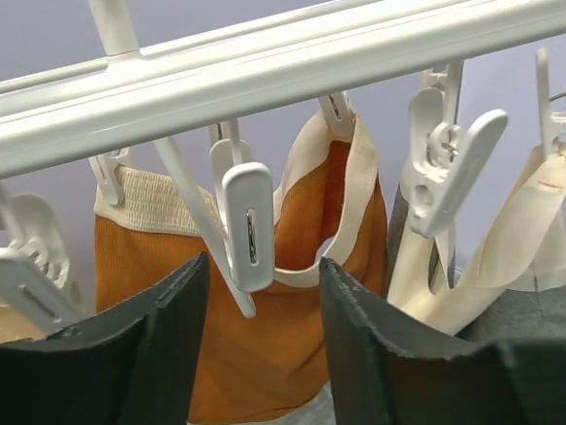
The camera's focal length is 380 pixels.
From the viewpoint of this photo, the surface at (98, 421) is 6cm away.
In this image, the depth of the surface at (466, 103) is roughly 66cm.
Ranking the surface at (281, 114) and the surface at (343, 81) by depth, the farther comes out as the surface at (281, 114).
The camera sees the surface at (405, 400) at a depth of 5cm.
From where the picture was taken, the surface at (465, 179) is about 14cm away.
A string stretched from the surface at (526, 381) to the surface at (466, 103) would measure 73cm.
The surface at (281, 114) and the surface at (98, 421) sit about 46cm from each other.
